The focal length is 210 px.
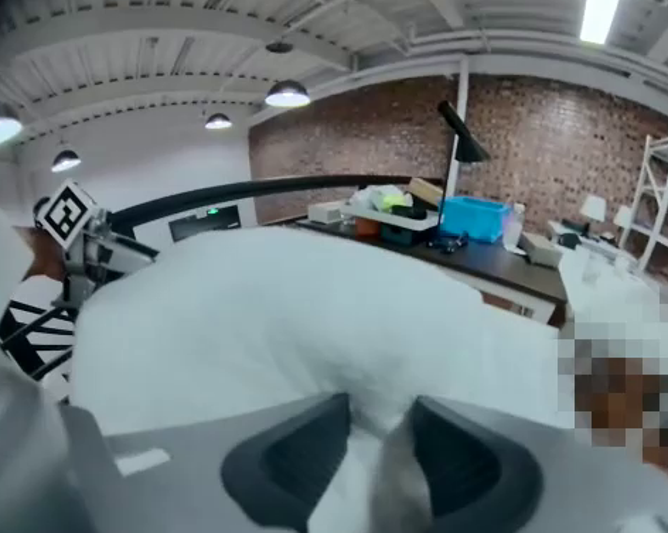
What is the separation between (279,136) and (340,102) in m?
2.024

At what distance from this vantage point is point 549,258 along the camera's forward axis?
21.05 inches

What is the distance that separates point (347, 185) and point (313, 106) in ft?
11.536

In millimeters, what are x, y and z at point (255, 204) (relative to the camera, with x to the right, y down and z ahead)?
(-2448, -1934, 6637)

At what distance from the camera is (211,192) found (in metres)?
0.890

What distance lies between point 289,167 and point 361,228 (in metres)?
4.638

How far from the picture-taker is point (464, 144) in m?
0.616

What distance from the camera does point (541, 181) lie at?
162.1 cm

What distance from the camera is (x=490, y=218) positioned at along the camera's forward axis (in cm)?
75.4

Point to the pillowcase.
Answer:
(279, 323)

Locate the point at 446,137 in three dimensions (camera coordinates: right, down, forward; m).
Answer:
(1.345, -1.702, 2.317)

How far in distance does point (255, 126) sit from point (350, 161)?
12.373 feet

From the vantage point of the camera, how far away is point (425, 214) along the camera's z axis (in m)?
0.724

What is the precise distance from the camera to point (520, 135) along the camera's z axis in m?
1.653

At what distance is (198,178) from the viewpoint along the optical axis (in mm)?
5246

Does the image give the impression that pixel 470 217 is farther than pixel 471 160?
Yes

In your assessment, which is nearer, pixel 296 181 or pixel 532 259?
pixel 532 259
